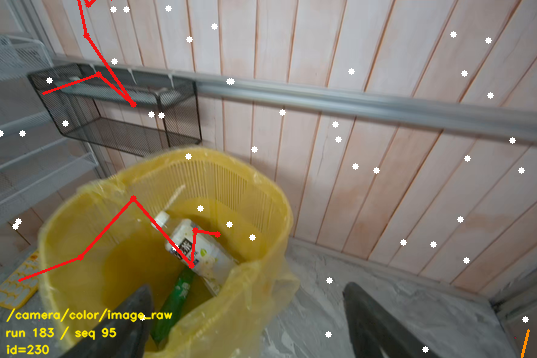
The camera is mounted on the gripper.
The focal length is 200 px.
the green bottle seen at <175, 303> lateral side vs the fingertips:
left
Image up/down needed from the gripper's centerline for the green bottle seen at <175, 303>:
down
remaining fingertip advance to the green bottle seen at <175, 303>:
17 centimetres
